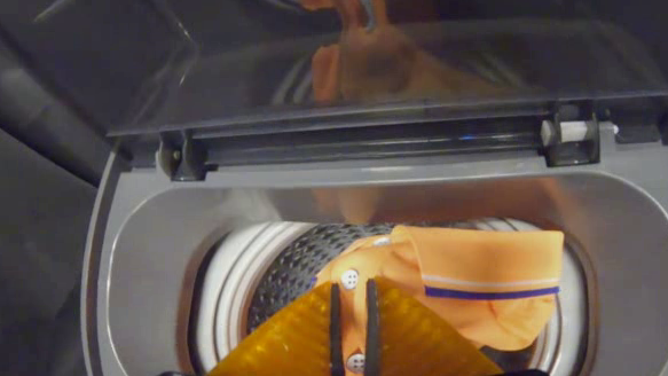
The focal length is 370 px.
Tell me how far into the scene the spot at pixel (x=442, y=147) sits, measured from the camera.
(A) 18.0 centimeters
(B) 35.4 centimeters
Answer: (A) 18.0 centimeters
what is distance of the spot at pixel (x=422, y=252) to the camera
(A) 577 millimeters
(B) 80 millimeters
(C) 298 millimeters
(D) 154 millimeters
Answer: (D) 154 millimeters
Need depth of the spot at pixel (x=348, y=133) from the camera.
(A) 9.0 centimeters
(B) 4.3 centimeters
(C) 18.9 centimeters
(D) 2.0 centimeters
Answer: (C) 18.9 centimeters
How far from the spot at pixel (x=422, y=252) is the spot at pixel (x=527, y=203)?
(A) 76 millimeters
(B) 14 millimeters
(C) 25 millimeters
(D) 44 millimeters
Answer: (A) 76 millimeters
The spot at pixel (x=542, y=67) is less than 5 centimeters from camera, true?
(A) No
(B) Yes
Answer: (A) No
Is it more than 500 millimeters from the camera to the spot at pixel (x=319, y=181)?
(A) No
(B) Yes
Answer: (A) No
